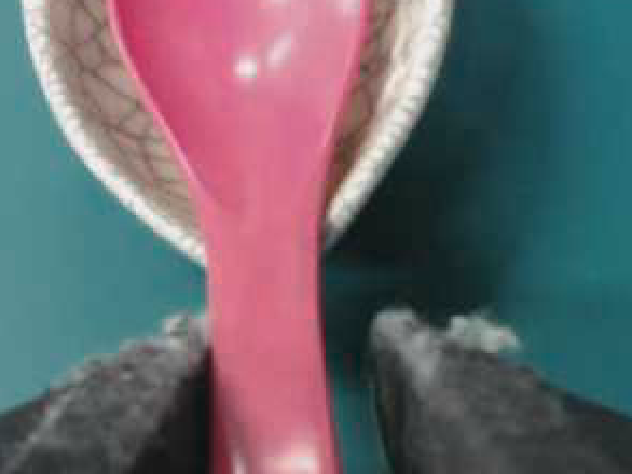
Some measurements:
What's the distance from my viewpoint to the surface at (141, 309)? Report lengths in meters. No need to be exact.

0.19 m

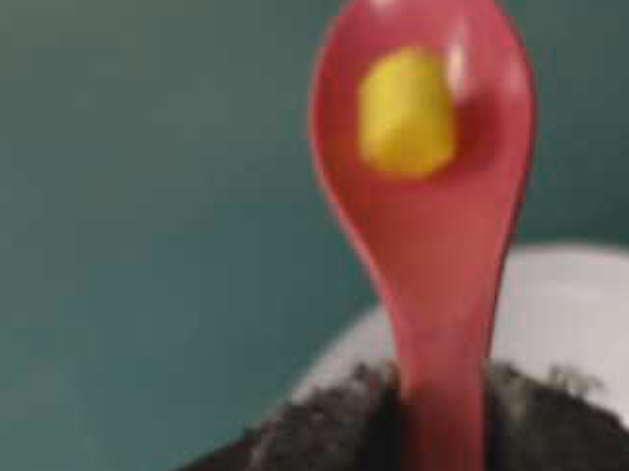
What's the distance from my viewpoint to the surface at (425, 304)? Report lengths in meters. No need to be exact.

0.17 m

